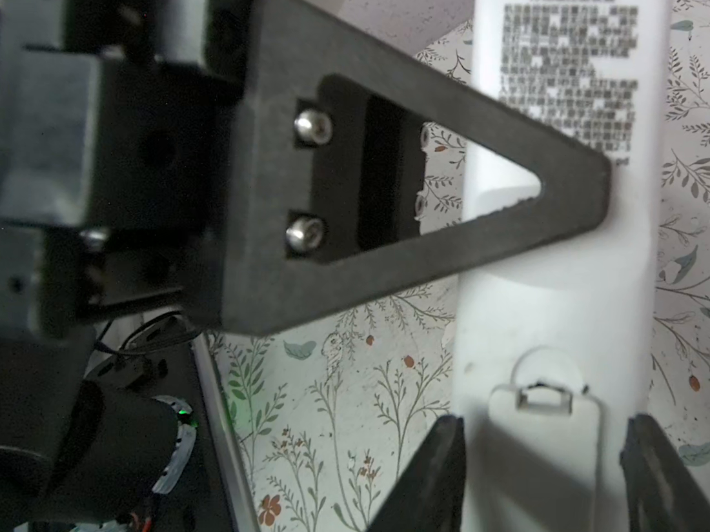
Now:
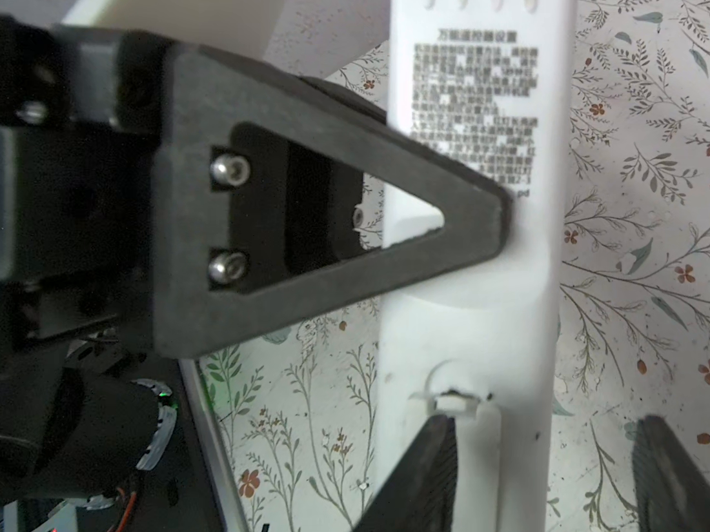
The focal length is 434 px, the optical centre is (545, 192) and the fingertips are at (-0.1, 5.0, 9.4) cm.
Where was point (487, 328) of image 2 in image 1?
[582, 312]
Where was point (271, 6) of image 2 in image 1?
out of view
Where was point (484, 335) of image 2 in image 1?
[579, 320]
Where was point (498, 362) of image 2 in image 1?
[595, 350]
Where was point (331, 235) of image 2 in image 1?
[396, 219]
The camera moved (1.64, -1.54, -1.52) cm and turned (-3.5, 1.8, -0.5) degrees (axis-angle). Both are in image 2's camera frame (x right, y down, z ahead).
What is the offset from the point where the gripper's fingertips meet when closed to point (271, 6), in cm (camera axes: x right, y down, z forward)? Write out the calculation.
Same point in image 1: out of view, so can't triangulate
Depth ≈ 13.9 cm
Right of the camera ≈ -8.8 cm
Down from the camera ≈ -5.6 cm
Offset = (right, down, depth) - fingertips = (-8.8, -5.6, 13.9) - (-0.1, 5.0, 9.4) = (-8.7, -10.6, 4.5) cm
Is that point where the fingertips would close? no
